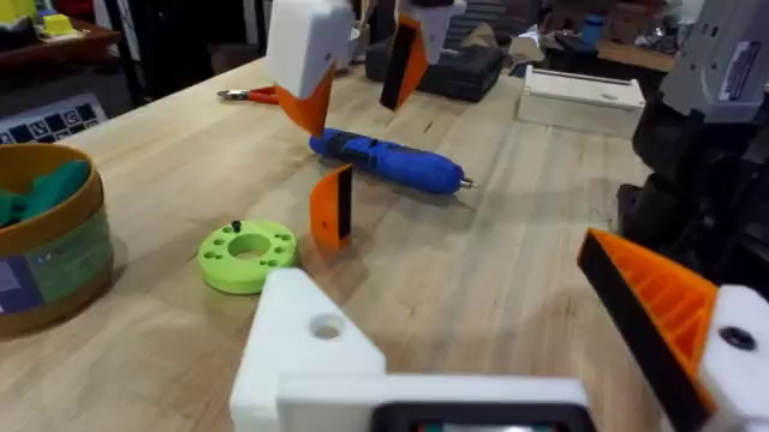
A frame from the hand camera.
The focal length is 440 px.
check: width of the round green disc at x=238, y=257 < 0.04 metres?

nope

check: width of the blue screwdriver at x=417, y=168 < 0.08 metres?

yep

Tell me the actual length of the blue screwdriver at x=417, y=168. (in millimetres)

~220 millimetres

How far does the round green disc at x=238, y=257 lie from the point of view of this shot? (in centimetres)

~41.2 centimetres

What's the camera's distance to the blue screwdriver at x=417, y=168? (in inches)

~20.0 inches

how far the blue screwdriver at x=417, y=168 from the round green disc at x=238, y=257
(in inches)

~8.7 inches

